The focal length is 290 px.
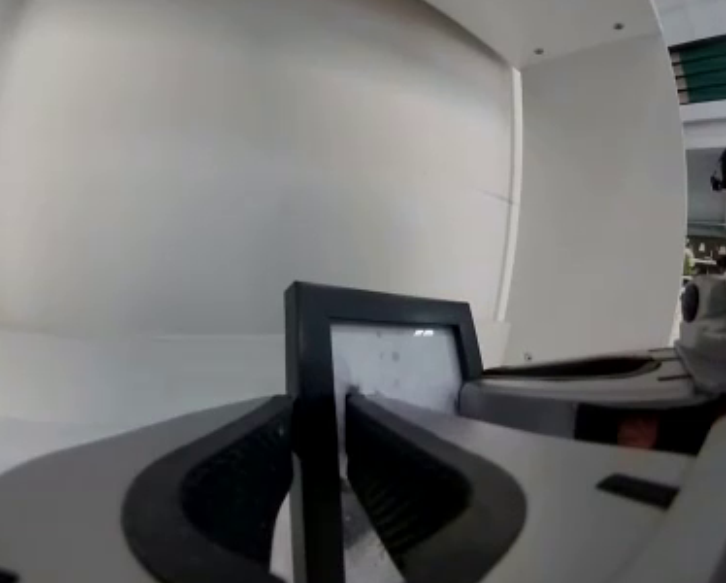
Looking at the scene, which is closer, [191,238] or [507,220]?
[191,238]

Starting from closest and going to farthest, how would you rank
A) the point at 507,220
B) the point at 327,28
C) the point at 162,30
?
the point at 162,30 → the point at 327,28 → the point at 507,220

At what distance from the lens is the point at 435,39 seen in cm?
33.6

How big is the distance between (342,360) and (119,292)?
23.2 centimetres

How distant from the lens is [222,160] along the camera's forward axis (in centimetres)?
24.2

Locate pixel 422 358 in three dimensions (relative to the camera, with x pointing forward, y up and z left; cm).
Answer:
(14.9, -3.4, -3.0)

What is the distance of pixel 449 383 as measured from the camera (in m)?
0.16

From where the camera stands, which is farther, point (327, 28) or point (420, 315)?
point (327, 28)

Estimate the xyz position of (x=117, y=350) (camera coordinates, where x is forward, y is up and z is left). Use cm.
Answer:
(17.5, -5.1, 18.3)

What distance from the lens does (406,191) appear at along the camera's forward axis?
0.35 m

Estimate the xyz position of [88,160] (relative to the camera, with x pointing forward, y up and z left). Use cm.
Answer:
(17.8, 11.5, 24.7)

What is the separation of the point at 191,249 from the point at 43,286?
0.15m

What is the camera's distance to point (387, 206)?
0.34 meters

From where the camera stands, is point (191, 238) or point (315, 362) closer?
point (315, 362)

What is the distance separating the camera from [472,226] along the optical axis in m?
0.42

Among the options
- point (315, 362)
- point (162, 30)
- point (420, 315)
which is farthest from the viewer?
point (162, 30)

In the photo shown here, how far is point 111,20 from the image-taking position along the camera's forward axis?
0.15 m

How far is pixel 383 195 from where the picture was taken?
1.109 ft

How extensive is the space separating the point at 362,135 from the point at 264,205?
0.14 metres

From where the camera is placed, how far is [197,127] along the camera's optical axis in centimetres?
22.3

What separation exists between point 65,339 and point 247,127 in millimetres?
251

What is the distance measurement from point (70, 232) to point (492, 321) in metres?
0.55

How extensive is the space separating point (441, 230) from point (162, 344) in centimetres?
35.1
